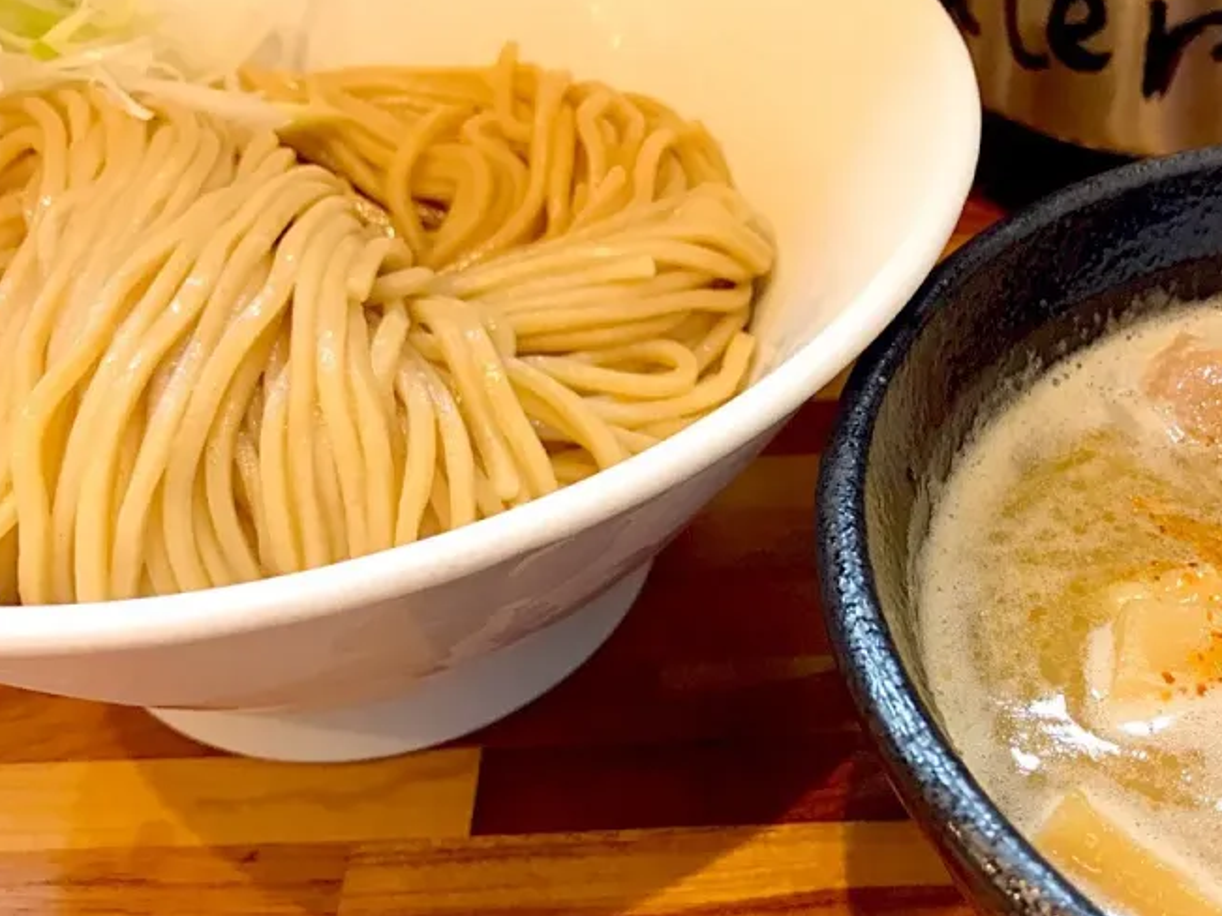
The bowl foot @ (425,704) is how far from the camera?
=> About 13.8 inches.
